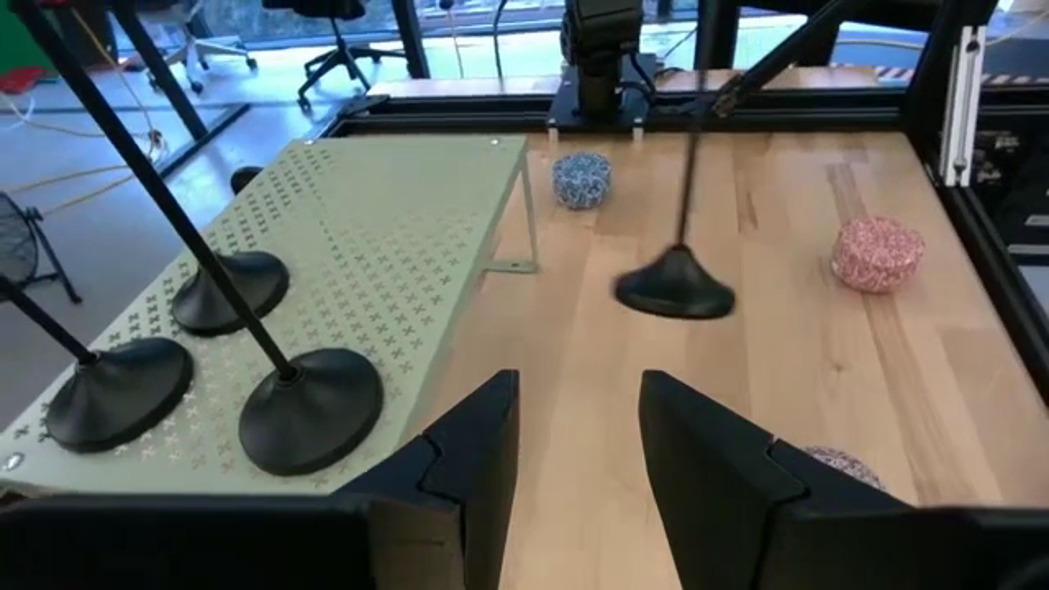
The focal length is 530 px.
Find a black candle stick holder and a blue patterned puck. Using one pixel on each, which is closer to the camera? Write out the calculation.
Black candle stick holder: at (315, 403), depth ≈ 24.2 cm
Blue patterned puck: at (581, 169), depth ≈ 56.4 cm
Comparison: 24.2 < 56.4
Answer: black candle stick holder
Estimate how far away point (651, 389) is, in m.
0.097
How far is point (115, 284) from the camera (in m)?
2.023
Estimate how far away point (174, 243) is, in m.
2.180
